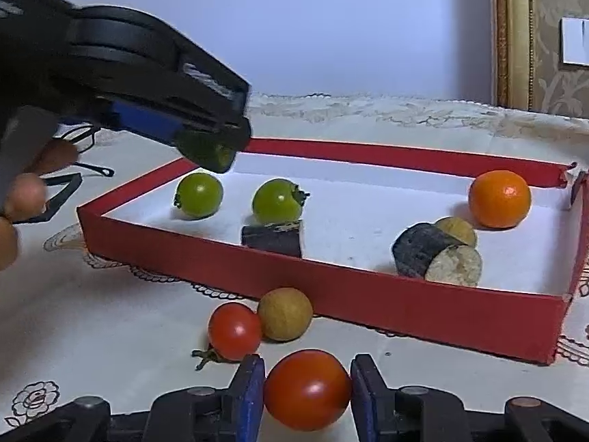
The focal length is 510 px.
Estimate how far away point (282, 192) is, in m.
0.34
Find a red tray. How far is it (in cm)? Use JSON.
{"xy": [422, 313], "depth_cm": 22.3}
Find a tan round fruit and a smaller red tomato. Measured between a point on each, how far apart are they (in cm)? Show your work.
Tan round fruit: pixel (285, 314), depth: about 23.4 cm
Smaller red tomato: pixel (234, 331), depth: about 22.8 cm
Gap across the image: about 2.4 cm
Depth gap = 23.4 - 22.8 = 0.6 cm
Straight-line distance = sqrt(gap across the image^2 + depth gap^2) = sqrt(2.4^2 + 0.6^2) = 2.5 cm
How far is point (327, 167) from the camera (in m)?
0.43
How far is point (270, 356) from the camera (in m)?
0.23
